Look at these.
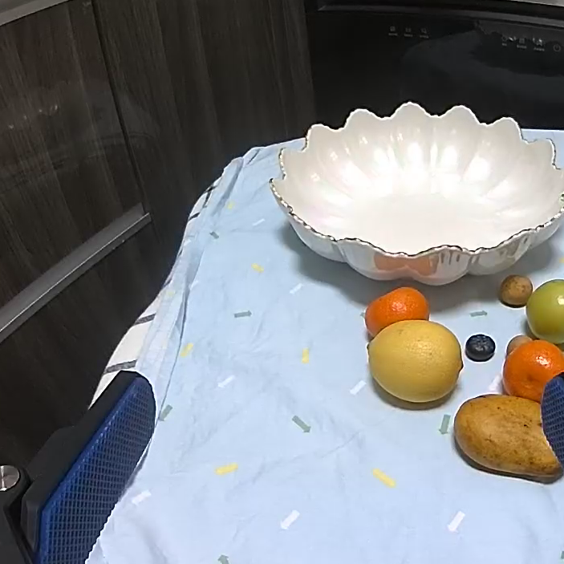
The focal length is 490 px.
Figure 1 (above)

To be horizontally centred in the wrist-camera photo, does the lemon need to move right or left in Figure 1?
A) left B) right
A)

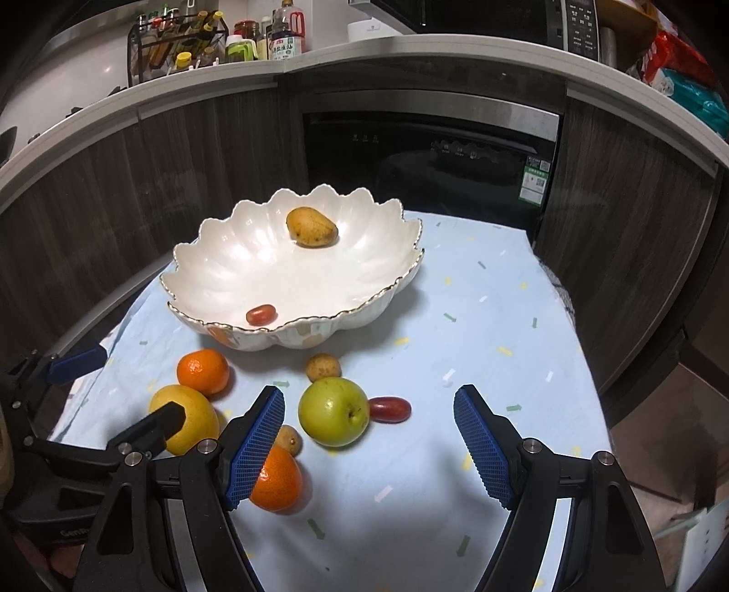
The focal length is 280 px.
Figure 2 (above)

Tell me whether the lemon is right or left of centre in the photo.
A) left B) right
A)

